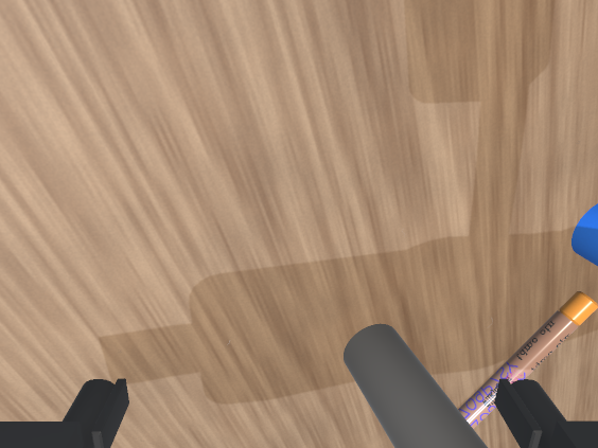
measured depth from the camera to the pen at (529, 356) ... 21 cm
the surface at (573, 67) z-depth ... 16 cm
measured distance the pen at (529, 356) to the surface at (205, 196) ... 17 cm
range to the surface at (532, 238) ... 19 cm
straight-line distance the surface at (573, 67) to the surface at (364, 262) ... 10 cm
